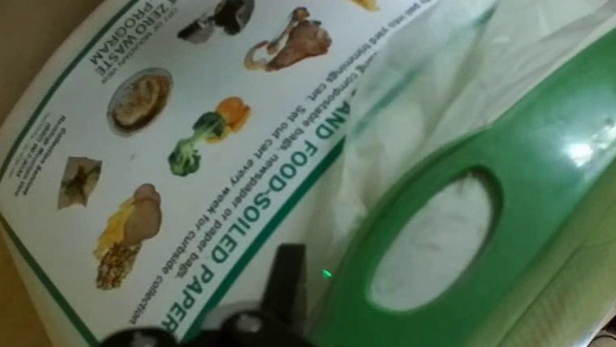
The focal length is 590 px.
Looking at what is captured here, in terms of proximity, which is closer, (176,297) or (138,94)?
(176,297)

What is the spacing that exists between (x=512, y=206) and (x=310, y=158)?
0.227 ft

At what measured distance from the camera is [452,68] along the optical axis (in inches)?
7.24

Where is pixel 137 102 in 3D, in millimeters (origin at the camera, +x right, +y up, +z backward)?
(-64, 26, -229)

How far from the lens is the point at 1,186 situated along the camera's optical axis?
25.2 cm

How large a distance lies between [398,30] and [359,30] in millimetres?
15

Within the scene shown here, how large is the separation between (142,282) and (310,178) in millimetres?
66

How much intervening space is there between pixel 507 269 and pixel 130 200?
132 millimetres

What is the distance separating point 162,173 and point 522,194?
0.405ft

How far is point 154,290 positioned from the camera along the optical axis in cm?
19.4

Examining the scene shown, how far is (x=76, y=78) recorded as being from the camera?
0.248 metres

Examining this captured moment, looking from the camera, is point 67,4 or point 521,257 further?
point 67,4

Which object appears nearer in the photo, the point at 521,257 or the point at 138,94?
the point at 521,257

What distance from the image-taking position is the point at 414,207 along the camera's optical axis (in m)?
0.156

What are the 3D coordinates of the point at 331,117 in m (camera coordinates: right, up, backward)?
(0.008, 0.019, -0.196)

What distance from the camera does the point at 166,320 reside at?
7.45 inches

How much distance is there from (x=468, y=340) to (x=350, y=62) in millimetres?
105

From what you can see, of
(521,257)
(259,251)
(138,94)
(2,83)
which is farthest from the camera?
(2,83)

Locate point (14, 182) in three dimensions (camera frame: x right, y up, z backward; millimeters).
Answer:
(-117, -4, -245)

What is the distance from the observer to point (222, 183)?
199 millimetres

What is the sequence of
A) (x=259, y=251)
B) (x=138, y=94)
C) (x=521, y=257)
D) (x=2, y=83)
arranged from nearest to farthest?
(x=521, y=257) → (x=259, y=251) → (x=138, y=94) → (x=2, y=83)

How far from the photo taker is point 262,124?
0.668 ft

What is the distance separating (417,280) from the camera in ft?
0.485
